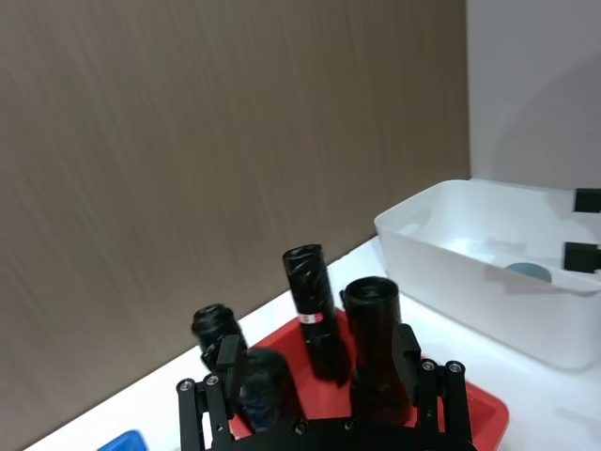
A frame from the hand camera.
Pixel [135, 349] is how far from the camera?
51.3 cm
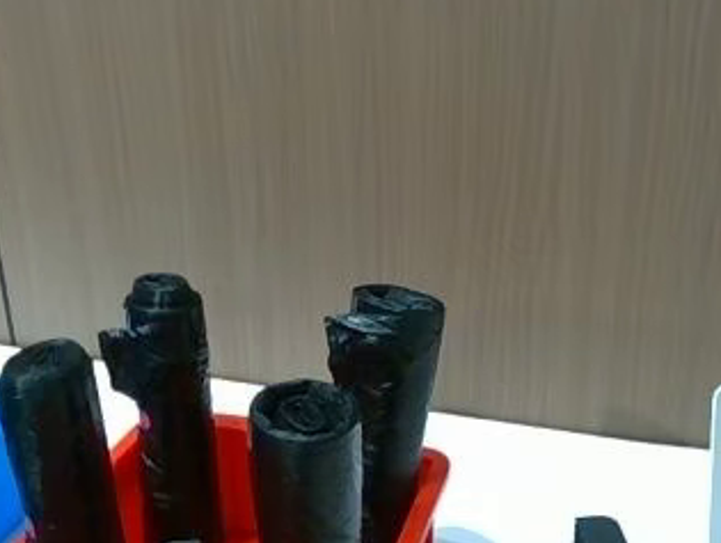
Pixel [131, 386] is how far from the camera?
45.7 cm
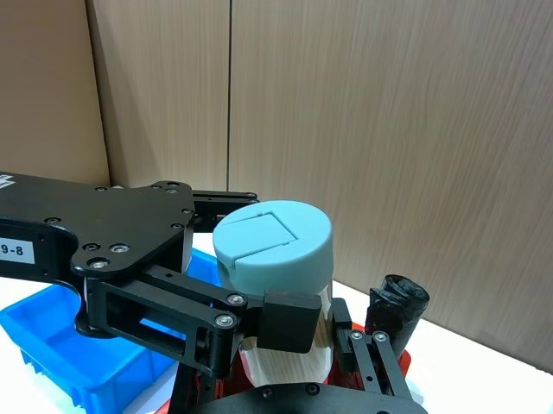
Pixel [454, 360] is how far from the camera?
46.9 cm
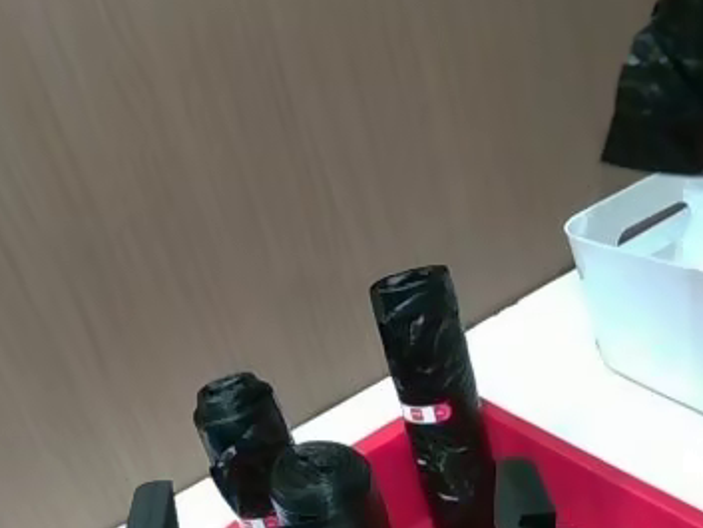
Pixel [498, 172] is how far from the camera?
69.4 cm
